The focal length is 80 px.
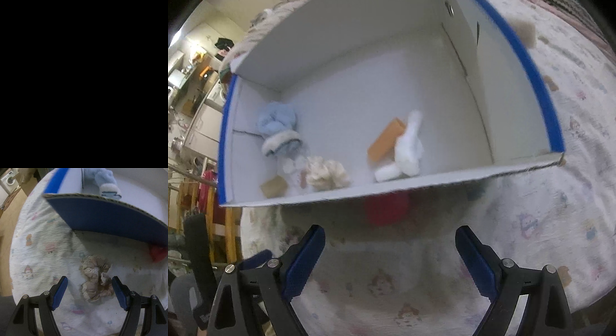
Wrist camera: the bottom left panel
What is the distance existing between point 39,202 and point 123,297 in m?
0.266

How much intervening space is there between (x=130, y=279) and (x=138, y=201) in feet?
0.636

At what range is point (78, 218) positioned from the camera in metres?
0.081

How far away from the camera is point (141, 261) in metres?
0.135

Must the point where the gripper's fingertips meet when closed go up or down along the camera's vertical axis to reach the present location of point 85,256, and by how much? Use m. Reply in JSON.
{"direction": "up", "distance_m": 0.034}

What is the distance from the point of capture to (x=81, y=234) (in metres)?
0.147

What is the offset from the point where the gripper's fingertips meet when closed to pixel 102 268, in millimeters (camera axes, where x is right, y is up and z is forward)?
(22, 13, 2)

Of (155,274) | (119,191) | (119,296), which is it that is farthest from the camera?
(155,274)

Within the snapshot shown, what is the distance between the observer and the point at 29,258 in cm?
13.6

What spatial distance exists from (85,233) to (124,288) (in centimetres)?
11.4

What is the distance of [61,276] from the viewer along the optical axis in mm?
129

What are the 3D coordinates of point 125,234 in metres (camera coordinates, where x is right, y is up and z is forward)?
(0.071, 0.030, 0.120)

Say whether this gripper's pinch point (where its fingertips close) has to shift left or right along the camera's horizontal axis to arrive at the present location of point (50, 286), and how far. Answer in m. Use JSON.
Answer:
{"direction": "left", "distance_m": 0.071}

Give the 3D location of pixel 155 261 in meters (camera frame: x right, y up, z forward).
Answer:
(0.167, -0.021, 0.128)

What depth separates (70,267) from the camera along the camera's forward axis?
0.432ft

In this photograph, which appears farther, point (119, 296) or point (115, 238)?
point (115, 238)

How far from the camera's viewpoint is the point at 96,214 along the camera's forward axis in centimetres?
6.3

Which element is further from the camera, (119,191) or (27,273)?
(27,273)

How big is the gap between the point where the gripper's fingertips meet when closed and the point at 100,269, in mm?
23

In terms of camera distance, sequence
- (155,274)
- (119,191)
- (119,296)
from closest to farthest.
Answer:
(119,296), (119,191), (155,274)

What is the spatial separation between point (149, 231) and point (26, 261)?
0.210 metres

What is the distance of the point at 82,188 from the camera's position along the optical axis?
5.64 inches

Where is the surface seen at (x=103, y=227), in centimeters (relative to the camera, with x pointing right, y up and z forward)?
(2.5, 3.4, 10.1)

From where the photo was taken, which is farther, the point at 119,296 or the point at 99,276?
the point at 99,276

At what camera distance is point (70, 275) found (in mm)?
129

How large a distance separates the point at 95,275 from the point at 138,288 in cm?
9.9

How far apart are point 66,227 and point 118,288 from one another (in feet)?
0.439
